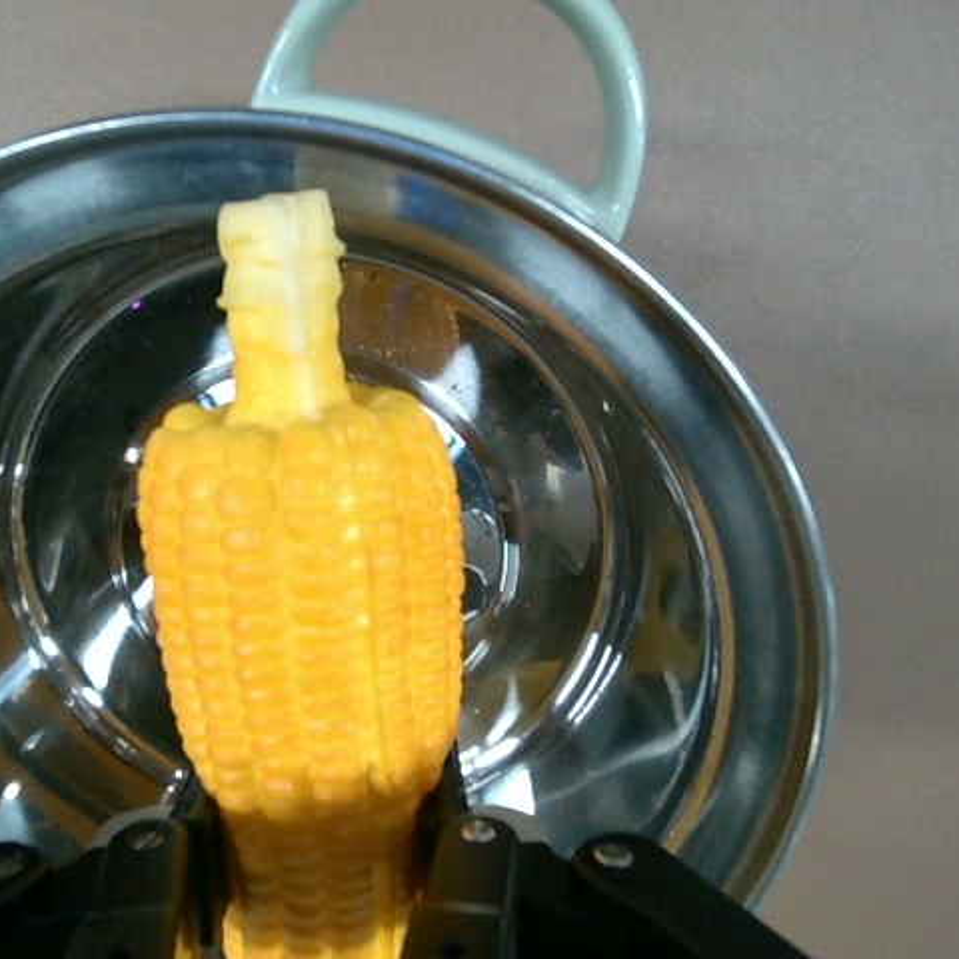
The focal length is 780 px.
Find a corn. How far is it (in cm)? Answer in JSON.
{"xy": [306, 600], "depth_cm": 11.3}
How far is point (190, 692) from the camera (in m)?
0.121
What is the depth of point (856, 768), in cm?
30.7
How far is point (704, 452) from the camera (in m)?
0.141
